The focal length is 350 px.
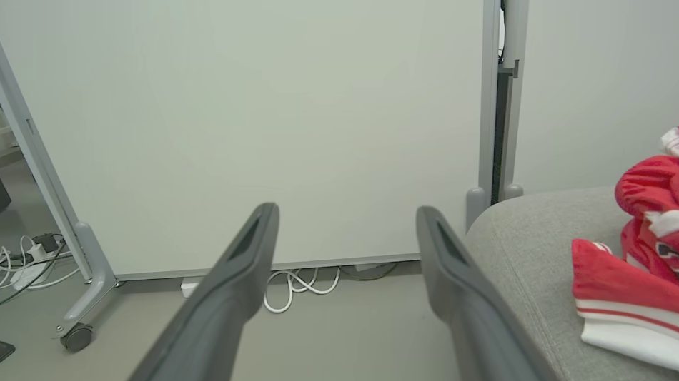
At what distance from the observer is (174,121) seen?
75.5 centimetres

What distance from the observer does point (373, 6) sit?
25.03 inches

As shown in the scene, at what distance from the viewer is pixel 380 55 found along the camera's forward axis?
66.9cm

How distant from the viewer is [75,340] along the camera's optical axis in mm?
810

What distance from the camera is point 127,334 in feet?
2.768

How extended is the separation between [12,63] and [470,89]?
0.948m

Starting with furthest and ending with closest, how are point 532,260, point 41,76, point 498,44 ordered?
point 41,76, point 498,44, point 532,260

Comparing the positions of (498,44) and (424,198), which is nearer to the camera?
(498,44)

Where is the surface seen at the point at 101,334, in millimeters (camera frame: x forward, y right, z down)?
(858, -591, 357)

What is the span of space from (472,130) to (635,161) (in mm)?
362

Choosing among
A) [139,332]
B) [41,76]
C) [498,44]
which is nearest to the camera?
[498,44]

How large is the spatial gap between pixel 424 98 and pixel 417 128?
6.2cm

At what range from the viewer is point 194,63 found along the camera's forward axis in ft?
2.305

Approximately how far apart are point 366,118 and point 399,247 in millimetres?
326

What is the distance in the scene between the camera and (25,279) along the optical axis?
3.668ft

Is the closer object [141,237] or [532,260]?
[532,260]

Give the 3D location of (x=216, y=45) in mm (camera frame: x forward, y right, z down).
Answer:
(684, -238, -281)

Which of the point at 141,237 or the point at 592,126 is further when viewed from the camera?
the point at 141,237

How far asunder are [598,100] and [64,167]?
1.174 m

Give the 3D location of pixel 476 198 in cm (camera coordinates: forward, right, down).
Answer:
(77.4, 30.6, 1.9)

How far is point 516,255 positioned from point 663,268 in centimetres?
14.5

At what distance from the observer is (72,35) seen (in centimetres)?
69.6

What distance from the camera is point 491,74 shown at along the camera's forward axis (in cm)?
66.8
